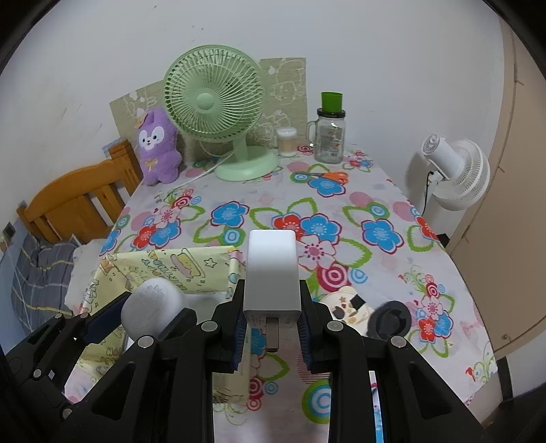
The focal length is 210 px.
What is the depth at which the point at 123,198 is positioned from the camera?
64.7 cm

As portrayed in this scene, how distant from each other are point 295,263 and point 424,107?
82.7cm

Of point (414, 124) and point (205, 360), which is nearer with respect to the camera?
point (205, 360)

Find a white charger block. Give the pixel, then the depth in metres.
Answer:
[272, 273], 0.098 metres

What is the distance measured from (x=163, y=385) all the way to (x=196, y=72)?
421mm

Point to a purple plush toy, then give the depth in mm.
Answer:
(157, 150), 469 mm

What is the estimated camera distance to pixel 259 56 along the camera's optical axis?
16.21 inches

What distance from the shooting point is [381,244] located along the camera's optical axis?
1.042ft

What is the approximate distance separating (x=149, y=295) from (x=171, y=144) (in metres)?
0.50

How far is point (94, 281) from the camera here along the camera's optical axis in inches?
7.52

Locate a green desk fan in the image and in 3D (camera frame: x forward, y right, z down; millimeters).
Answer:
[218, 112], at (336, -97, -224)

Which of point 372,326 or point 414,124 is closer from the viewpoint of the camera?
point 372,326

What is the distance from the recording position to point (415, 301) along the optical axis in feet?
0.79

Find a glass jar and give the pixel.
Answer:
[329,140]

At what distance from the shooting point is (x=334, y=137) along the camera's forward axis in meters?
0.46

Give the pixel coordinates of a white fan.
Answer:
[454, 170]

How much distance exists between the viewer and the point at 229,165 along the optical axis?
50.9 centimetres

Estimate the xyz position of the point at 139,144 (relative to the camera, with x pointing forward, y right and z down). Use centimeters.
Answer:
(47.1, -37.1, -25.0)

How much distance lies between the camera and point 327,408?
0.544 ft

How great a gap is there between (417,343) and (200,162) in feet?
2.20

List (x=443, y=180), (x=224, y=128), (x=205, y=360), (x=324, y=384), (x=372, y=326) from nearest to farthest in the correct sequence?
(x=205, y=360) < (x=324, y=384) < (x=372, y=326) < (x=224, y=128) < (x=443, y=180)

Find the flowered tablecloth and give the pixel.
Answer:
(341,218)

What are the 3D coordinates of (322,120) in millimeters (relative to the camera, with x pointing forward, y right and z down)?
(447, 124, -275)
